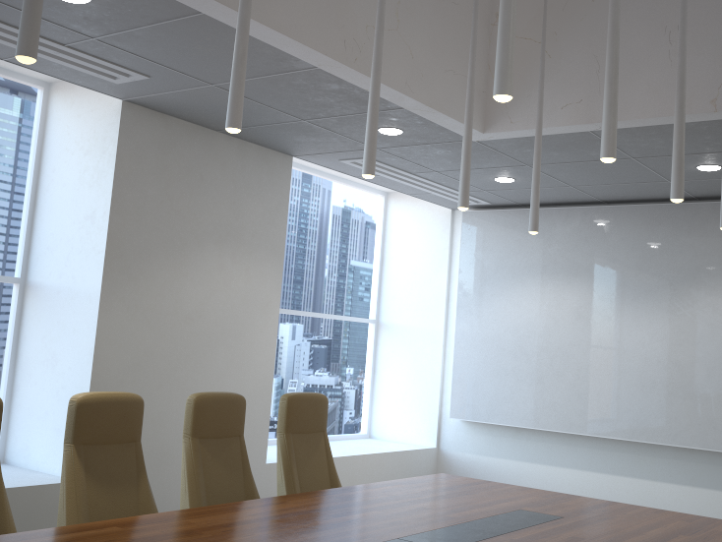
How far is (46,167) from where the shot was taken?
7.32 metres

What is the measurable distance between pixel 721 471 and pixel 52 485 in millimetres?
6169

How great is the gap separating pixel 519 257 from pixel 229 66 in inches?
201

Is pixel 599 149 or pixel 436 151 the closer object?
pixel 599 149

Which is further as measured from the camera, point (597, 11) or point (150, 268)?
point (150, 268)

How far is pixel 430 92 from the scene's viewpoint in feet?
20.6

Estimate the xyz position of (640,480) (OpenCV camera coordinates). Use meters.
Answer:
(2.90, 2.17, 9.02)

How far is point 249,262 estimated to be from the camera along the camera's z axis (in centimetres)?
794

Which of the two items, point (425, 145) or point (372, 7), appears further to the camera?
point (425, 145)

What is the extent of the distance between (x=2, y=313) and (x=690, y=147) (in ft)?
18.7

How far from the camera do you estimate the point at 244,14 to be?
386 cm

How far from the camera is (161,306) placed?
7155 mm

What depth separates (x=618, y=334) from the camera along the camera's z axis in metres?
9.12

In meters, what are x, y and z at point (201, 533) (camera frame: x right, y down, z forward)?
(-0.68, 1.12, 3.78)

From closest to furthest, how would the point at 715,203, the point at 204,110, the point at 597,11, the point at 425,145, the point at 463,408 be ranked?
1. the point at 597,11
2. the point at 204,110
3. the point at 425,145
4. the point at 715,203
5. the point at 463,408

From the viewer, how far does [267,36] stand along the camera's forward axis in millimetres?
5095

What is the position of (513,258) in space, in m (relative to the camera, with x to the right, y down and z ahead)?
(1.76, -0.15, 9.96)

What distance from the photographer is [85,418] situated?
446cm

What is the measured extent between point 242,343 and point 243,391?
432 millimetres

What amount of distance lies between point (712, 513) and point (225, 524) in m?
6.25

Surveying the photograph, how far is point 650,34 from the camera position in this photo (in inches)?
242

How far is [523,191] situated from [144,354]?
4.37 meters

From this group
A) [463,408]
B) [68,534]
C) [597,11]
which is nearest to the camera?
[68,534]
